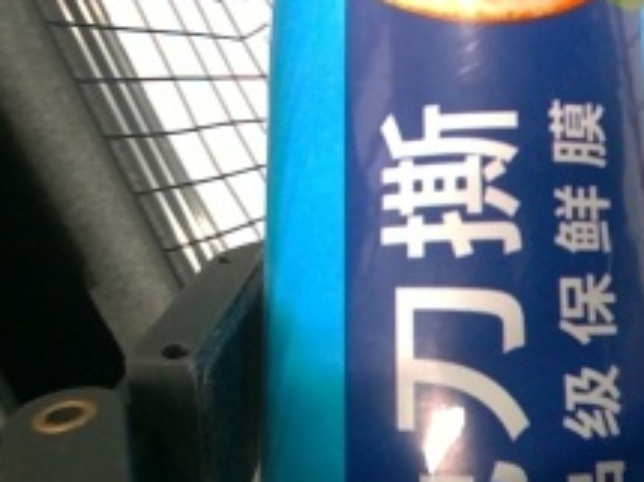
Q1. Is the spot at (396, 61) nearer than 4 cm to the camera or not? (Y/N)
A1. N.

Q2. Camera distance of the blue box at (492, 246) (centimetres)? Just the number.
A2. 6.4

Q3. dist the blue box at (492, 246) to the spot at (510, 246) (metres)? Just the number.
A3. 0.002

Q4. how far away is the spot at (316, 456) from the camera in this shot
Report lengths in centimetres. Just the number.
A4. 6.8

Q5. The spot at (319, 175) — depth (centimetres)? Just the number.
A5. 7.2

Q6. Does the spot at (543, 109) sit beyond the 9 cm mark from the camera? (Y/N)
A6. N.

